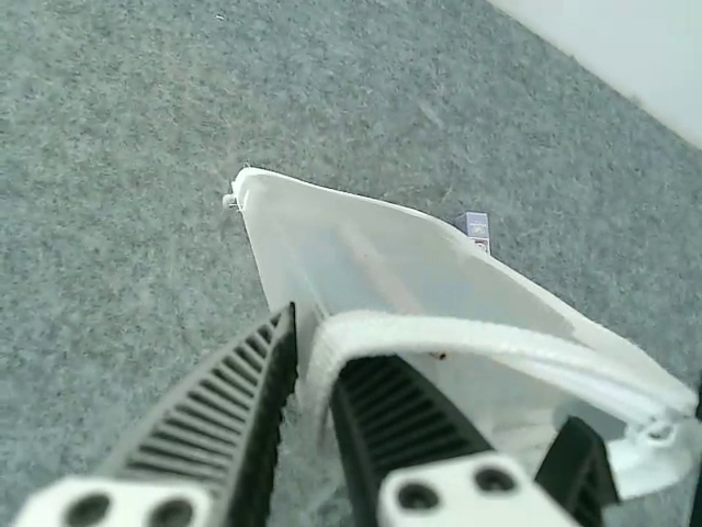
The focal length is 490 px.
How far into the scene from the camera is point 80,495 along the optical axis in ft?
0.231

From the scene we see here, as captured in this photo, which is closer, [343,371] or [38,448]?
[343,371]

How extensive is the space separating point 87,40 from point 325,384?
12.16 inches

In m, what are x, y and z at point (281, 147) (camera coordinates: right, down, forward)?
(-0.048, -0.083, 0.339)

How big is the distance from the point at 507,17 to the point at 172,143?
0.312 metres

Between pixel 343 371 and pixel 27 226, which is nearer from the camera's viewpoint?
pixel 343 371

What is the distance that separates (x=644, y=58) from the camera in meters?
0.433

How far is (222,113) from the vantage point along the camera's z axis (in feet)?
1.082

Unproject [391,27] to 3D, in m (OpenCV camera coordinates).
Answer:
(0.031, -0.192, 0.397)

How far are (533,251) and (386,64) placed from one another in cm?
18.7

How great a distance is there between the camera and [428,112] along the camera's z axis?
38.9cm

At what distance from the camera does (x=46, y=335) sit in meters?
0.264

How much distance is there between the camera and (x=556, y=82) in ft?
1.437

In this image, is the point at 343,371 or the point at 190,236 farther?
the point at 190,236

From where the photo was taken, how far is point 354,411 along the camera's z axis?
9.7 cm

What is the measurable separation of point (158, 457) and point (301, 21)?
0.361m

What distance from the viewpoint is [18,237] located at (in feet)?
0.891
